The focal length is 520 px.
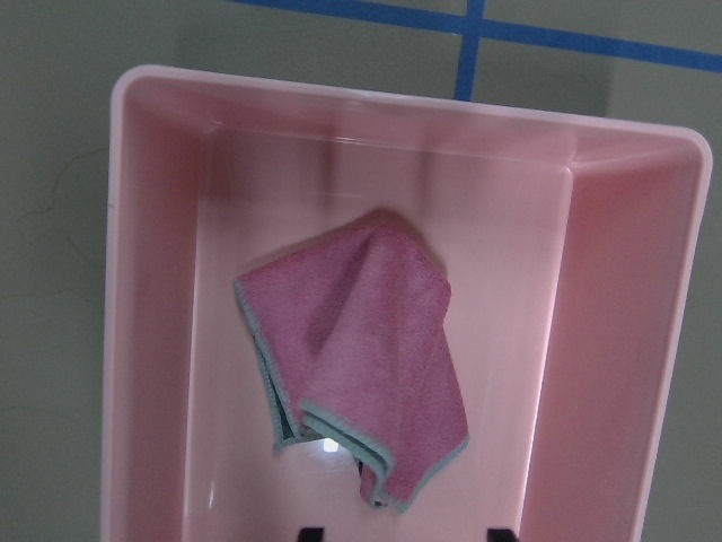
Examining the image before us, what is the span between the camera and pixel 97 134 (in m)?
0.297

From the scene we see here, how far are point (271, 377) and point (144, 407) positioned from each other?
0.082 metres

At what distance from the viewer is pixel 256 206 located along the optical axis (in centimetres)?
30.8

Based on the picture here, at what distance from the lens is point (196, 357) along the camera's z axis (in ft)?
1.047

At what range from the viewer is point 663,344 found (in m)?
0.236

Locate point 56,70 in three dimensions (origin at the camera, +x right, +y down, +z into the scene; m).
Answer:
(-0.170, -0.111, 0.290)

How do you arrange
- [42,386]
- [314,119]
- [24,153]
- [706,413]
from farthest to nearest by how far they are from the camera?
[706,413] > [42,386] > [24,153] > [314,119]

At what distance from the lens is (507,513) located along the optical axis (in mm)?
351

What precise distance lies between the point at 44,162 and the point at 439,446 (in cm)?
28.9

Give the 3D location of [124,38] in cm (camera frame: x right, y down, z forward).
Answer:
(-13.2, -12.8, 29.0)

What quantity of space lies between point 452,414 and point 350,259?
118mm

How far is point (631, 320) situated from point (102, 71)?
312 millimetres

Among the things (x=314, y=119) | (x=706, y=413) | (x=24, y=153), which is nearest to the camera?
(x=314, y=119)

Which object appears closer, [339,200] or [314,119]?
[314,119]

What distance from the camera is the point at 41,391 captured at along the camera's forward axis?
31.7 centimetres

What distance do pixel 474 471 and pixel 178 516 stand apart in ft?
0.626

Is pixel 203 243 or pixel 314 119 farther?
pixel 203 243

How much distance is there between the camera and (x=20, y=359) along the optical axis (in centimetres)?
31.4

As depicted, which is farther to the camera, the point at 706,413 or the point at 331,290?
the point at 706,413

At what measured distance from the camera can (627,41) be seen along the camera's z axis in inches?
12.18

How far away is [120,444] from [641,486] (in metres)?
0.240

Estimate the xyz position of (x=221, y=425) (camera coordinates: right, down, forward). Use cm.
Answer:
(-8.8, 9.8, 32.7)

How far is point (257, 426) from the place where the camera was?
0.328 metres
